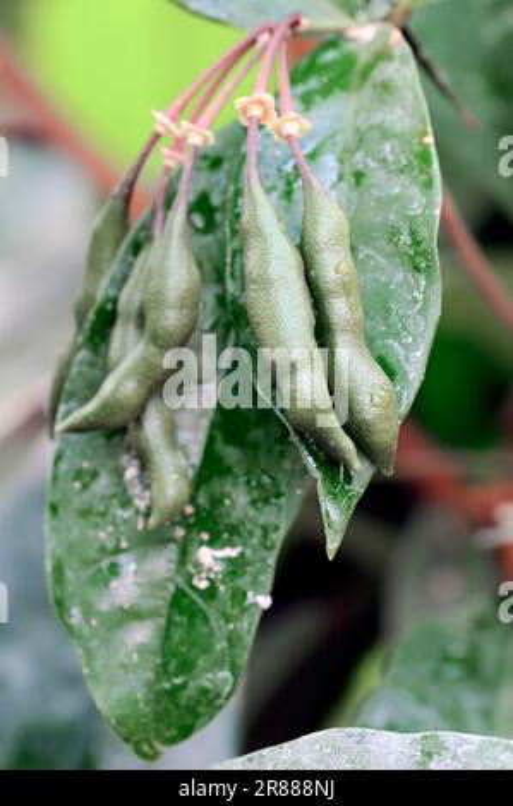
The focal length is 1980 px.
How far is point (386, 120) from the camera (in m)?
0.26
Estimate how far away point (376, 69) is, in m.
0.27
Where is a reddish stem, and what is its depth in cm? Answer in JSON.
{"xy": [215, 69], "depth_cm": 26.4}
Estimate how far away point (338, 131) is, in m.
0.27
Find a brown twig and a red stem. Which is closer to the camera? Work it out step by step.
Brown twig: pixel (440, 79), depth ≈ 29.3 cm
Red stem: pixel (227, 93), depth ≈ 26.4 cm
Comparison: 26.4 < 29.3
Answer: red stem
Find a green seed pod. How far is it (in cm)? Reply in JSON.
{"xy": [287, 321], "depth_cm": 24.1}
